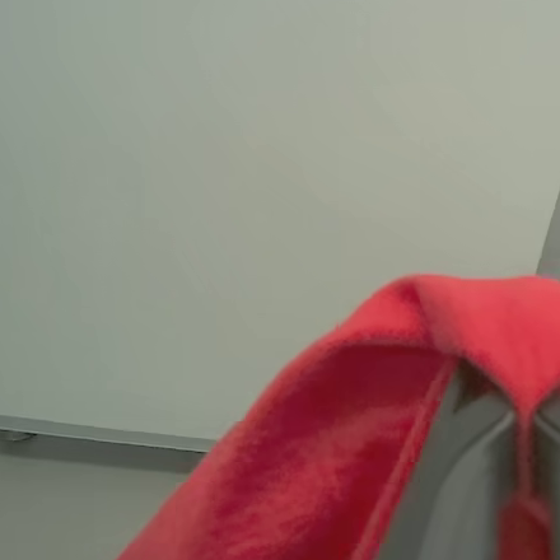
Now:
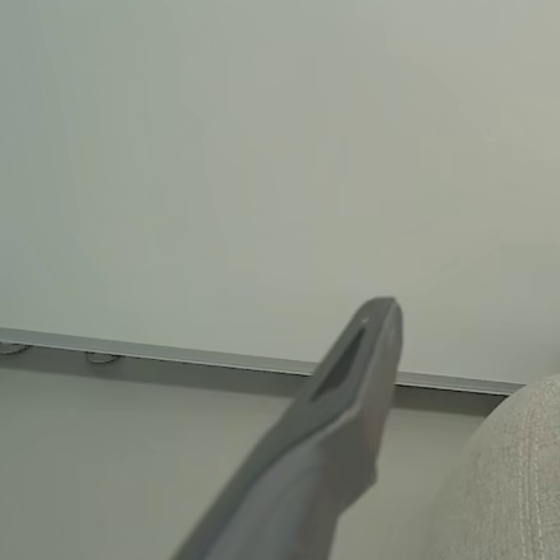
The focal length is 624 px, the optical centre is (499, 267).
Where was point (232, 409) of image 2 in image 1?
[144, 487]
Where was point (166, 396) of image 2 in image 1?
[78, 474]
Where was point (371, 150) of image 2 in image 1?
[286, 250]
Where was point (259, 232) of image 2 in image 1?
[180, 319]
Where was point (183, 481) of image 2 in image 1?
[91, 558]
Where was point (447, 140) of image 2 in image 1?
[355, 243]
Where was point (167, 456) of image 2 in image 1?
[76, 533]
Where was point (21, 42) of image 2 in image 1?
out of view
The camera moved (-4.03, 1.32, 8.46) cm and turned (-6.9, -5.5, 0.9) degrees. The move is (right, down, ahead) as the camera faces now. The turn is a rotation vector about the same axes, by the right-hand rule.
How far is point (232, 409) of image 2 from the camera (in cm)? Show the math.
Same point in image 1: (144, 487)
Lens distortion: too large to triangulate
Depth ≈ 71.3 cm
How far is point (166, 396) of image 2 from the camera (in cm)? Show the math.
Same point in image 1: (78, 474)
Lens distortion: too large to triangulate
Depth ≈ 71.3 cm
